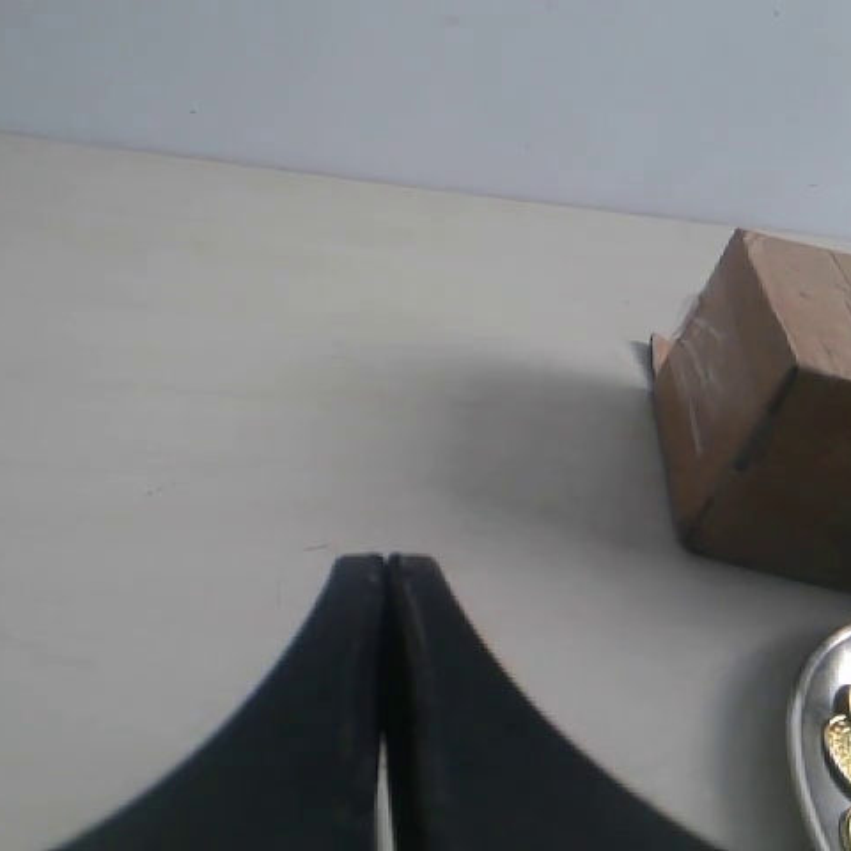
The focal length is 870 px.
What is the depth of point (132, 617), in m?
0.320
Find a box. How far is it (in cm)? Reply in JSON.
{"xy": [807, 371], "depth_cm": 33.6}
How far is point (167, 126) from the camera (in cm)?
65.4
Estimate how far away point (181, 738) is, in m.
0.286
